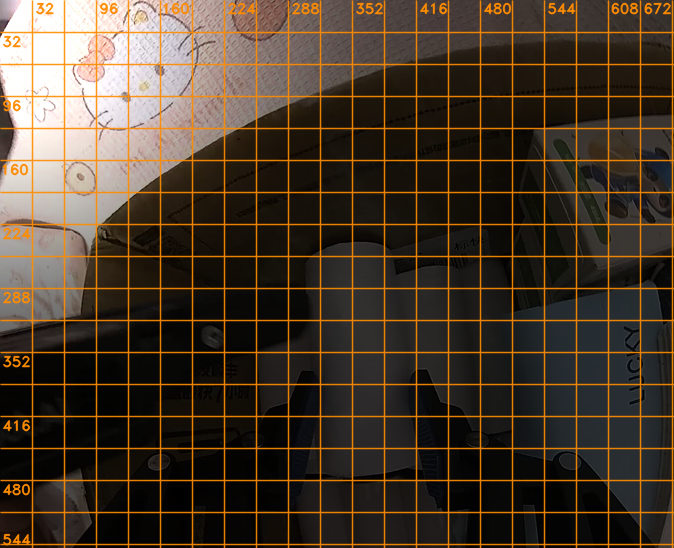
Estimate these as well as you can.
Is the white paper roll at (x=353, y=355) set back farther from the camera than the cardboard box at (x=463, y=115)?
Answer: yep
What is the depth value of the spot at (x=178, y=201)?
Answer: I'd say 15cm.
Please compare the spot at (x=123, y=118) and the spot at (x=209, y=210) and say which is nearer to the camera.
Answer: The closer one is the spot at (x=209, y=210).
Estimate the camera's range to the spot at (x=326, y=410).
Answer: Close to 13cm.
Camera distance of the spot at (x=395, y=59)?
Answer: 28cm from the camera.
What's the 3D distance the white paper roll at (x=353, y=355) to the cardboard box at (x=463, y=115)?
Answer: It comes to 11cm.
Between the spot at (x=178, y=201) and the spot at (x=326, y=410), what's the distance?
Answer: Roughly 12cm.
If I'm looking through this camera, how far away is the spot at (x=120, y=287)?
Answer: It's about 14cm away.
